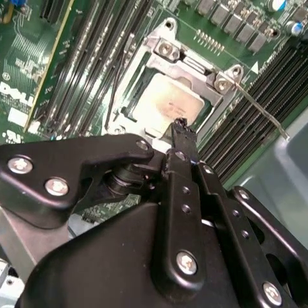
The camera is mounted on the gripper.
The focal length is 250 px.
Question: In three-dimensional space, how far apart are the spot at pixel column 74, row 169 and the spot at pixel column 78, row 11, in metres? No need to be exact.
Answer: 0.11 m

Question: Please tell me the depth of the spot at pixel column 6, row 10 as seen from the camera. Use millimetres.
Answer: 148 mm

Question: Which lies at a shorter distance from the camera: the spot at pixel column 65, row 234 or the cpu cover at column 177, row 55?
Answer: the spot at pixel column 65, row 234

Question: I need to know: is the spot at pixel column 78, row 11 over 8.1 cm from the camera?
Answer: yes

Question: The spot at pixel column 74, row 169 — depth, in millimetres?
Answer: 81 mm

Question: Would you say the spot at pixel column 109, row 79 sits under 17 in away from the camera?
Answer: yes

